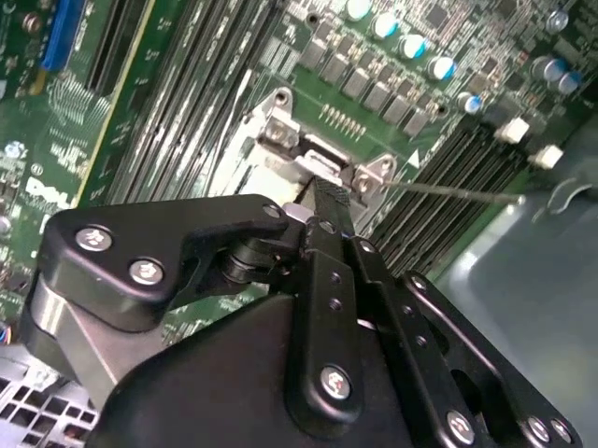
> Who is nearer to the camera, the surface at (371, 333) or the surface at (164, 152)?
The surface at (371, 333)
> Going by depth from the camera, is the surface at (154, 207) the nearer one relative to the surface at (534, 252)? True or false?
True
> If you stretched a string from the surface at (154, 207) straight to the surface at (229, 205), how long would it be (mm)?
23 mm
> How far into the scene is the surface at (445, 68), counting from the camera (mm)?
146 mm
